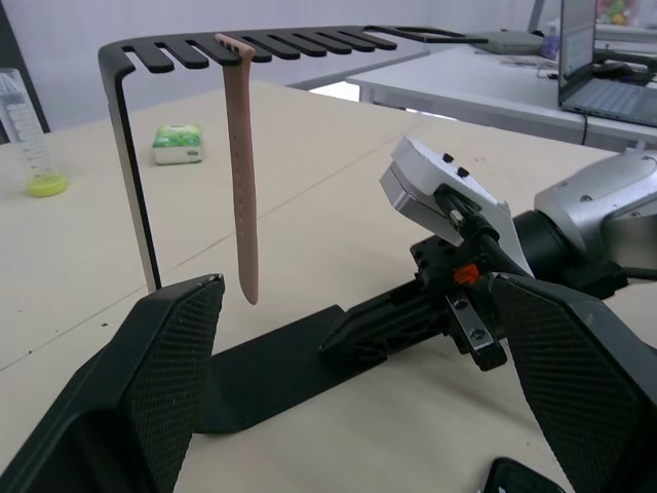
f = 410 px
The point at (x=440, y=244) is at a depth of nine inches.
The camera is separated from the point at (x=361, y=370) by nine inches.
Seen from the camera, of the point at (x=422, y=407) and the point at (x=28, y=149) the further one is the point at (x=28, y=149).
The point at (x=399, y=377) sits nine inches from the camera.
The point at (x=347, y=409) is at a depth of nine inches.
